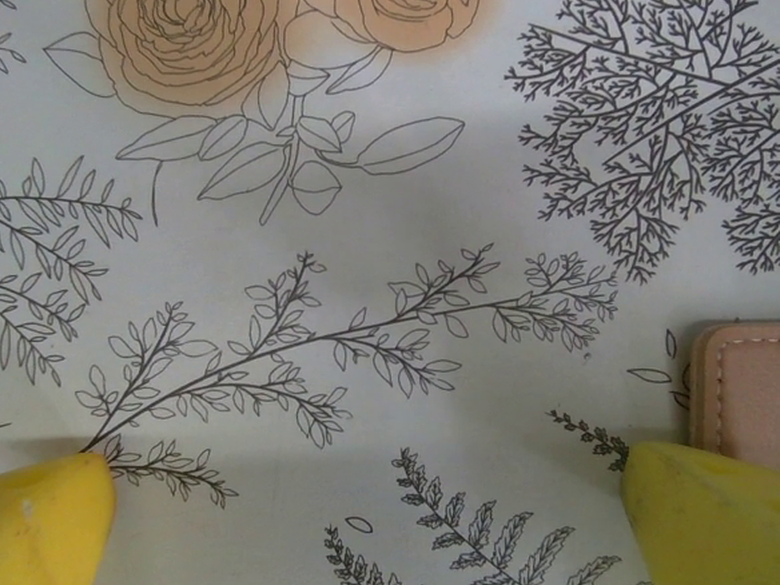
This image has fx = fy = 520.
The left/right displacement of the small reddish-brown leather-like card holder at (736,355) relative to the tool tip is 0.06 m to the right.
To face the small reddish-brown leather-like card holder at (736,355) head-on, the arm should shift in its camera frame up.
